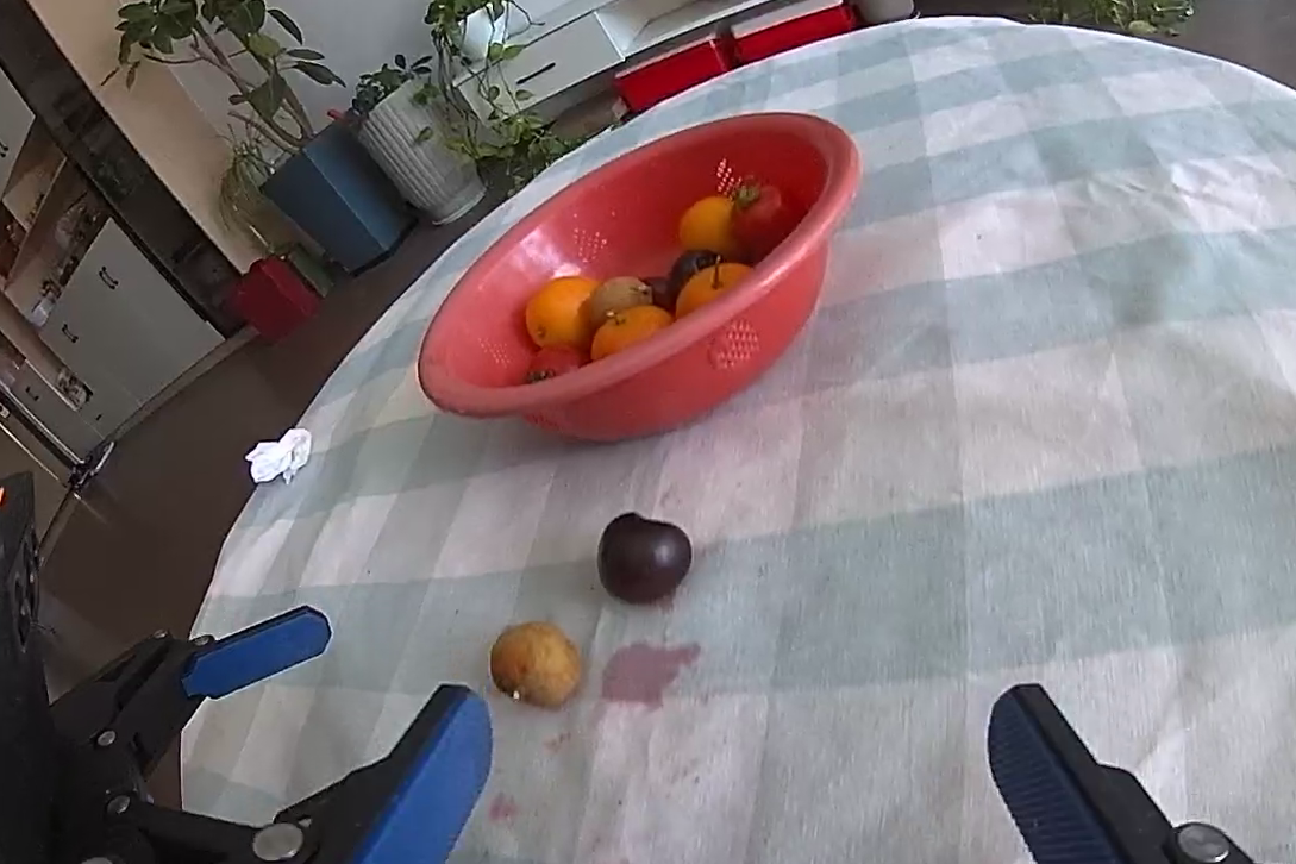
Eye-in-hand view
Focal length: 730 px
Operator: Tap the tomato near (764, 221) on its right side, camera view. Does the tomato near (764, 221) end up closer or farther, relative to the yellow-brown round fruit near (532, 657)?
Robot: closer
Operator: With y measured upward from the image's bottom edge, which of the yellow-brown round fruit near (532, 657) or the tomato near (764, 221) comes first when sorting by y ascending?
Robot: the yellow-brown round fruit
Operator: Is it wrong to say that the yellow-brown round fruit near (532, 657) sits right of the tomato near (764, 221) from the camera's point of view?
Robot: yes
